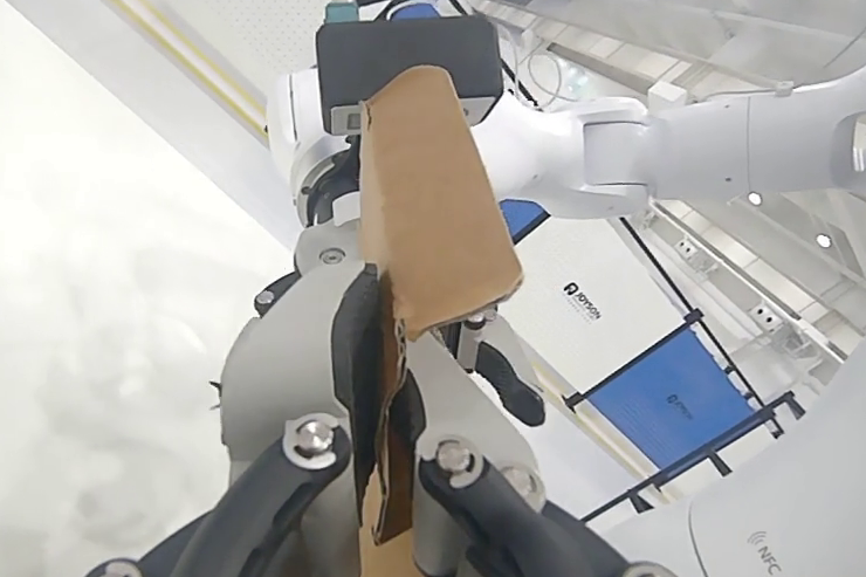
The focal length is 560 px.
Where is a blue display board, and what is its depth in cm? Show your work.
Location: (674, 404)
Edge pixels: (627, 435), (723, 368)
Apparent size = √((723 − 627)² + (435 − 368)²) = 117 px
Actual size ≈ 76.8 cm
Distance = focal length × actual size / apparent size = 560 × 76.8 / 117 = 367.6 cm
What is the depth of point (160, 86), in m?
2.374
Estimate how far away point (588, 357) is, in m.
3.736
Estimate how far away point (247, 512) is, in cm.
7.9
